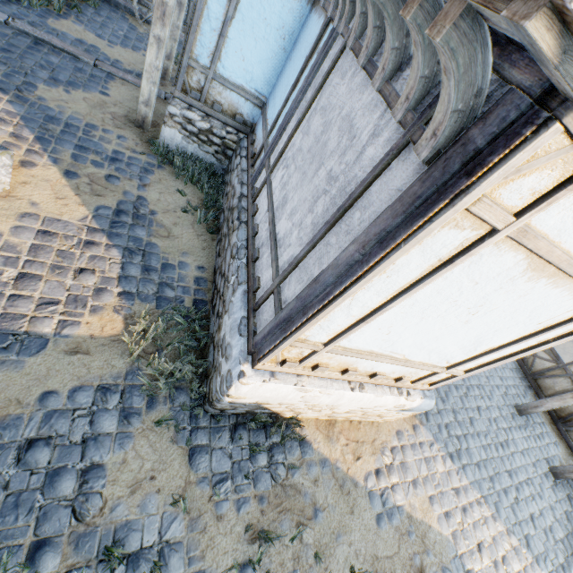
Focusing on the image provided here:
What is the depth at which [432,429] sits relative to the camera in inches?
216

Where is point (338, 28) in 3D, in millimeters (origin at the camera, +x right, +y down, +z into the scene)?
(589, -2905, 3223)

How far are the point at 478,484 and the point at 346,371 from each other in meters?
4.30

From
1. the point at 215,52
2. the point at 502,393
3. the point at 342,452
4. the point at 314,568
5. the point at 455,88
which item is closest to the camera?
the point at 455,88

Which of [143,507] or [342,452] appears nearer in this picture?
[143,507]

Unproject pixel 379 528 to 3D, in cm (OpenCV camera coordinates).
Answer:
(125, 328, 388)

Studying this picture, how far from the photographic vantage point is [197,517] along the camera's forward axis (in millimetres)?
2949

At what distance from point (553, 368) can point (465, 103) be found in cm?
1038

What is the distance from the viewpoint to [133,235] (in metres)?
4.40

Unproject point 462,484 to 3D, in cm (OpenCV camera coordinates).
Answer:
(313, 353, 509)

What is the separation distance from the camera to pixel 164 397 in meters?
3.40

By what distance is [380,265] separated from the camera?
6.01 feet

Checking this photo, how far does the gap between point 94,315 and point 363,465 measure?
14.0ft

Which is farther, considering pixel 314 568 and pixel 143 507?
pixel 314 568

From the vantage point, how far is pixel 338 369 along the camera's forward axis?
346cm

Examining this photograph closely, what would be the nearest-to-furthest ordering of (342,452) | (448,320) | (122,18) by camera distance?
(448,320) → (342,452) → (122,18)

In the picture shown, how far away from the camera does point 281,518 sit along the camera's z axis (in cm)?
334

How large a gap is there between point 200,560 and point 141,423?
1.43 metres

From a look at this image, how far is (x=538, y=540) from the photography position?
5316 millimetres

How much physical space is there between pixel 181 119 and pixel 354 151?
4506 millimetres

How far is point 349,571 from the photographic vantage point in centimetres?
340

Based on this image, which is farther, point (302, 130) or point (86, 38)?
point (86, 38)

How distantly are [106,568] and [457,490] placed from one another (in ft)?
17.3
